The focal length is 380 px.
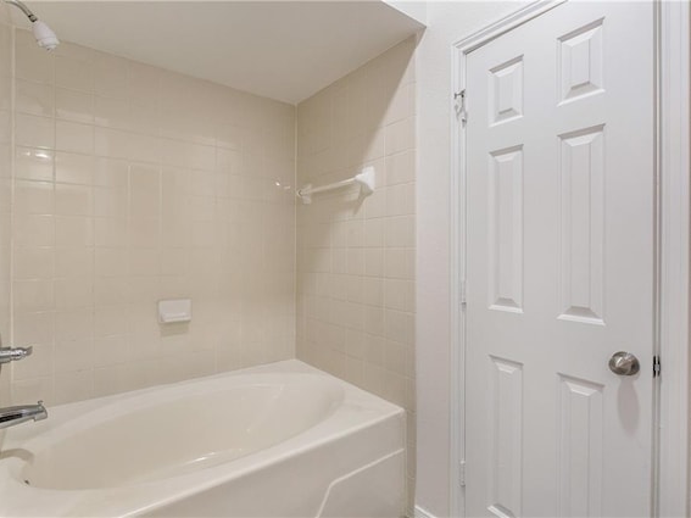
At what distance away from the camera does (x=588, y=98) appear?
114cm

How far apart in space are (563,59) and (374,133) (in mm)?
893

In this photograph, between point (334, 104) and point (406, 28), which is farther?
point (334, 104)

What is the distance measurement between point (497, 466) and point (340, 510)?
0.62 meters

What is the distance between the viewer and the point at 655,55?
1008 mm

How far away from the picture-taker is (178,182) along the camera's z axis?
6.71 feet

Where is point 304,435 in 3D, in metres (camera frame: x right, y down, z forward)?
(-0.16, 0.69, 1.47)

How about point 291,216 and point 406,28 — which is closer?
point 406,28

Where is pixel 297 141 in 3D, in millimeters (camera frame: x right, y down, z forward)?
(-313, -770, 2487)

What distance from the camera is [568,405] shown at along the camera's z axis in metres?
1.19

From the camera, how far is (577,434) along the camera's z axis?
46.2 inches

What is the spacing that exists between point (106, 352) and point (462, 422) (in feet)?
5.55

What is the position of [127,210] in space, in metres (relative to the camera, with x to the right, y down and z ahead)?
(-1.10, -0.24, 1.91)

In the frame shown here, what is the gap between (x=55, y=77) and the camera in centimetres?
173

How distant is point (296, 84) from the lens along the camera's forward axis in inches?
86.8

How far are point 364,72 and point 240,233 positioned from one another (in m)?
1.14

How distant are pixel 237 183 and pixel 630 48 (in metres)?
1.88

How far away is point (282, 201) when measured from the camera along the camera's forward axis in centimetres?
245

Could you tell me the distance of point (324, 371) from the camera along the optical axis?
88.6 inches

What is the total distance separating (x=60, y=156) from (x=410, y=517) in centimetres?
230

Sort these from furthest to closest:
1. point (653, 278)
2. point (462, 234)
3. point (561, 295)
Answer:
point (462, 234)
point (561, 295)
point (653, 278)

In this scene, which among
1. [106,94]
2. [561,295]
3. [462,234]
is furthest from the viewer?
[106,94]

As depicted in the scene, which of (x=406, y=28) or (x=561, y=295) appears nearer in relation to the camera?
(x=561, y=295)
